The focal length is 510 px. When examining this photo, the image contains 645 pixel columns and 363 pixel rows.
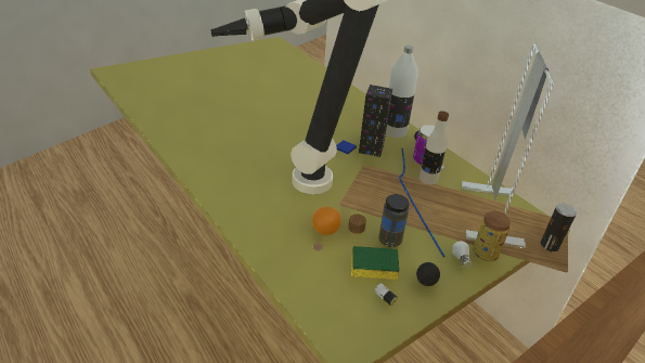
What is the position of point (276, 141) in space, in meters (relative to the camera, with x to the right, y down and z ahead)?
(-0.145, -0.130, 1.665)

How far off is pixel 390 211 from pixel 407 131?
58.6 cm

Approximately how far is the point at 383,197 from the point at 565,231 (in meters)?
0.502

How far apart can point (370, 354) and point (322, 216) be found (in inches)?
14.83

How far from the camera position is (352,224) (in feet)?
4.332

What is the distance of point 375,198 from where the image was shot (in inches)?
57.30

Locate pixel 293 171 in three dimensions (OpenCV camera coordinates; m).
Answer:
(-0.083, -0.028, 1.482)

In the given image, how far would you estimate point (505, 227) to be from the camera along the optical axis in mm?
1205

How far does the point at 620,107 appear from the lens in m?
1.437

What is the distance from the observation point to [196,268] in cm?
233.3

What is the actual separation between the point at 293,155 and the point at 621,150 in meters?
0.997

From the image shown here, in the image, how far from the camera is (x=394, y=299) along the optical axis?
1.138 metres

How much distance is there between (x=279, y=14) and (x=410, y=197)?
2.099 ft

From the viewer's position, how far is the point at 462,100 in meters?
1.941

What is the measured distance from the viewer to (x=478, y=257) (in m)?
1.281

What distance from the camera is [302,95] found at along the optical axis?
1.929 metres

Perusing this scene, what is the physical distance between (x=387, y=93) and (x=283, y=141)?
378 mm

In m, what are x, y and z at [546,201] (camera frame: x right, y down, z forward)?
(0.808, 0.071, 1.756)
